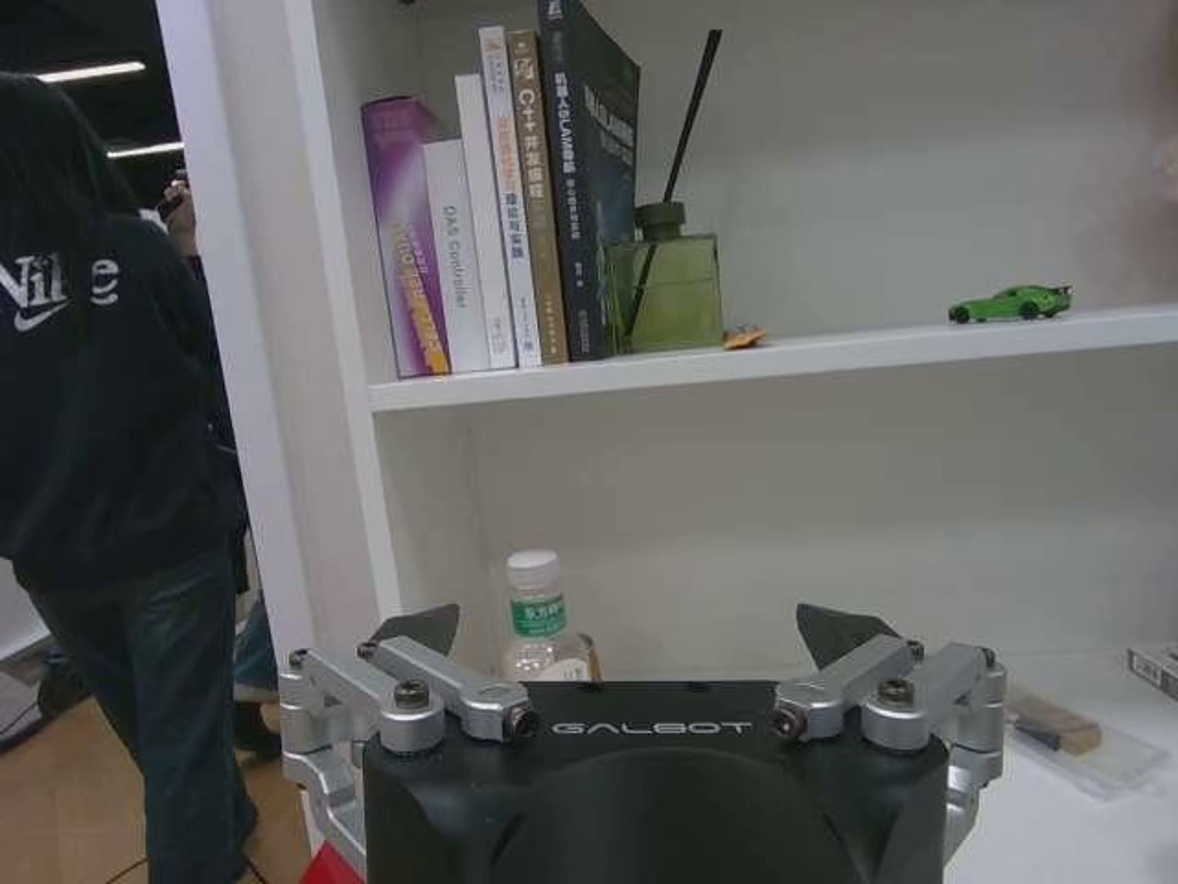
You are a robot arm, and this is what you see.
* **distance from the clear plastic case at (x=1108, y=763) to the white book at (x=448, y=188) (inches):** 25.7
